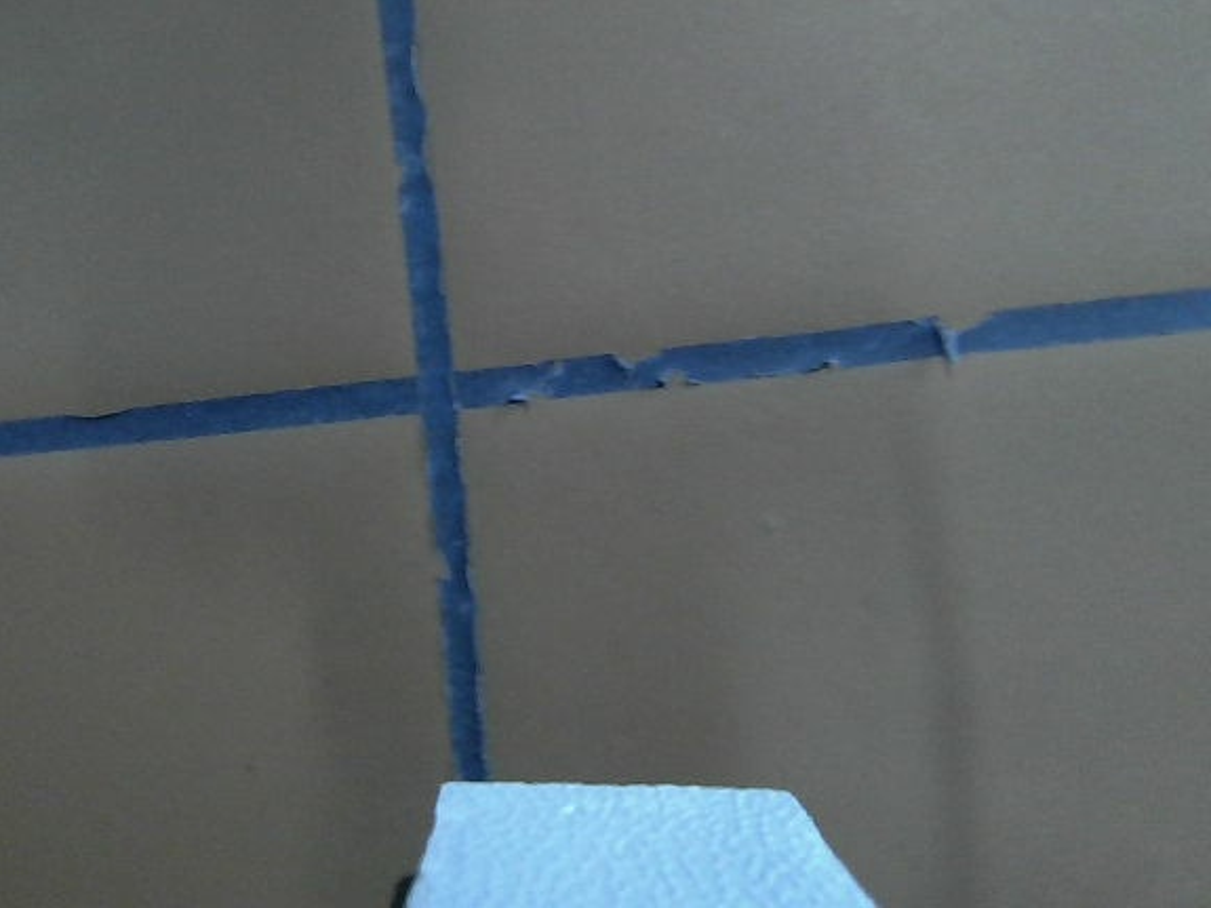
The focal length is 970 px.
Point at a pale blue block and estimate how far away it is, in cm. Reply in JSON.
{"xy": [510, 845], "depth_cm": 11.8}
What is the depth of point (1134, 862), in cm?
21.6
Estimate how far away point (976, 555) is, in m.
0.23
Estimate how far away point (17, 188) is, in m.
0.27
